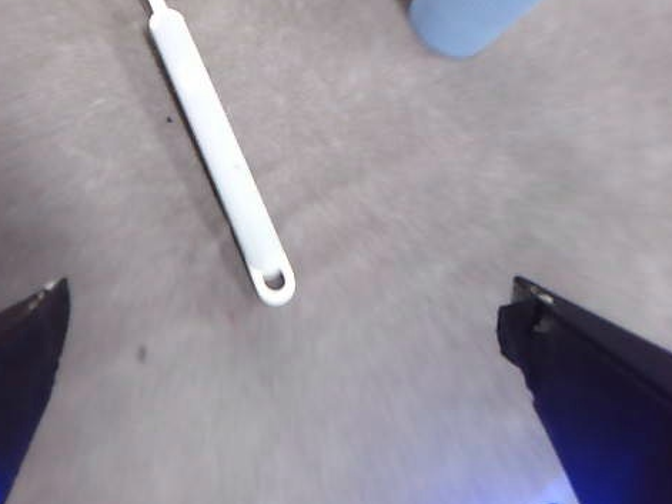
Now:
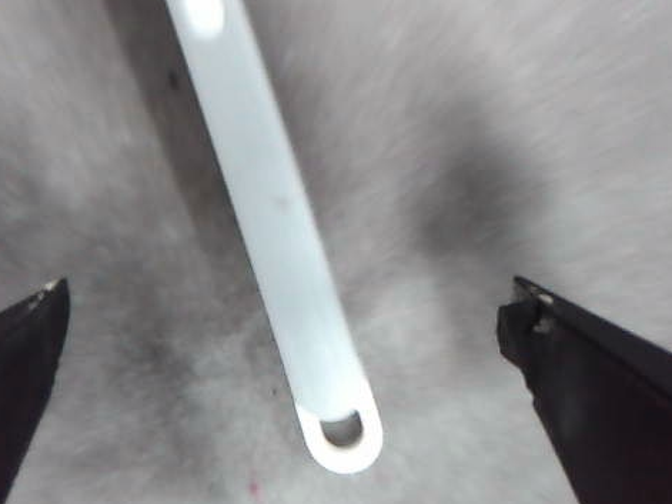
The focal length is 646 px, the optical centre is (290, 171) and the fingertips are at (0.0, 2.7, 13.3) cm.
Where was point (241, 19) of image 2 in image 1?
[210, 87]
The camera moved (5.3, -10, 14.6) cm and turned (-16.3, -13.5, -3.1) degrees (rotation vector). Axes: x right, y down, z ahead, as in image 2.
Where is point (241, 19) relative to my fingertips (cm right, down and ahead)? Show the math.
Same point in image 1: (210, 87)
Lens distortion: small
Without the rotation = (210, 87) rotated by (16.3, 13.5, 3.1) degrees = (374, -114)
Shift in x = 374 − 241 = 133 px
Pixels from centre = 374 − 290 = 84 px
Depth = (focal length × move right − pixels from centre × move ahead) / shift = (646 × 5.3 − 84 × 14.6) / 133 = (3423.8 − 1226.4) / 133 = 2197.4 / 133 = 16.5 cm
Right of the camera = (x − centre x) × depth / focal length = (241 − 290) × 16.5 / 646 = -1.3 cm
Down from the camera = (y − centre y) × depth / focal length = (19 − 171) × 16.5 / 646 = -3.9 cm
Offset = (right, down, depth) − fingertips = (-1.3, -3.9, 16.5) − (0.0, 2.7, 13.3) = (-1.3, -6.6, 3.2) cm
Between the fingers? no
